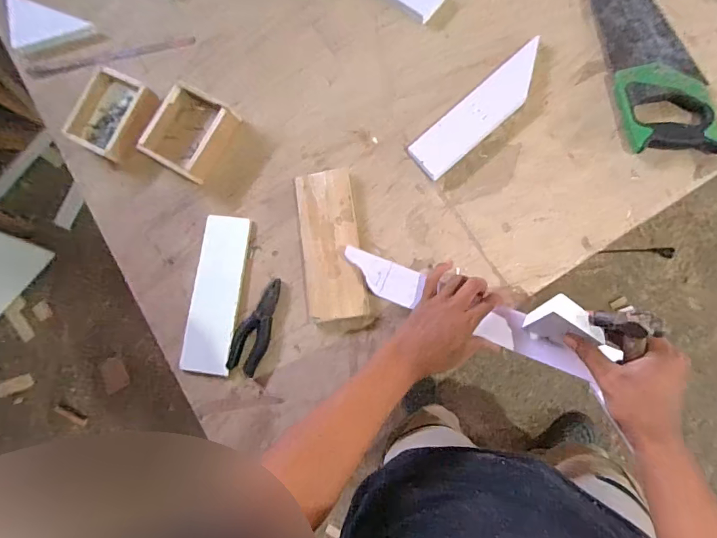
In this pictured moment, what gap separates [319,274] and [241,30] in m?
0.433

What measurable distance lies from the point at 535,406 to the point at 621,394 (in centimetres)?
95.4

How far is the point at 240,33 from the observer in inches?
29.31

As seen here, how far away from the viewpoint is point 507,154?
0.644 m

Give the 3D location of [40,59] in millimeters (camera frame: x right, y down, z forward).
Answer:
(-515, -341, 760)

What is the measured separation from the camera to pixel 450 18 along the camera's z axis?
26.62 inches

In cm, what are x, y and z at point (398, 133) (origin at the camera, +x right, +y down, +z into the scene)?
(6.3, -20.8, 67.8)

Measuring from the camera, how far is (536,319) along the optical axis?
1.806 feet

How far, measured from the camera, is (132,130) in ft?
2.360

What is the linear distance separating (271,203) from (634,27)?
1.970 ft

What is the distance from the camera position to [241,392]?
671mm

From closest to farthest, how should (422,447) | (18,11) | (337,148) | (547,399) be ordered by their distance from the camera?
(422,447) < (337,148) < (18,11) < (547,399)

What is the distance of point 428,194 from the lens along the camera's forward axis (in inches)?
25.86

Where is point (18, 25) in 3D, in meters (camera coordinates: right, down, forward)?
(-0.561, -0.403, 0.776)

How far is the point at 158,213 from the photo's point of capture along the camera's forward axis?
0.734m

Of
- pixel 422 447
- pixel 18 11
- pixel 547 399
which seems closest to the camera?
pixel 422 447

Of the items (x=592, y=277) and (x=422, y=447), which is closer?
(x=422, y=447)

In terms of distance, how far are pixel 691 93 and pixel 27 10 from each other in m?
1.038

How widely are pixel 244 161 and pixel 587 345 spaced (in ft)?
1.826

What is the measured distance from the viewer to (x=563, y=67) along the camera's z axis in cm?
64.5

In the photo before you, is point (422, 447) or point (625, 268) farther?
point (625, 268)

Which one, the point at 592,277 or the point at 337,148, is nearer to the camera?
the point at 337,148

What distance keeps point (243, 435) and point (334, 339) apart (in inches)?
7.54
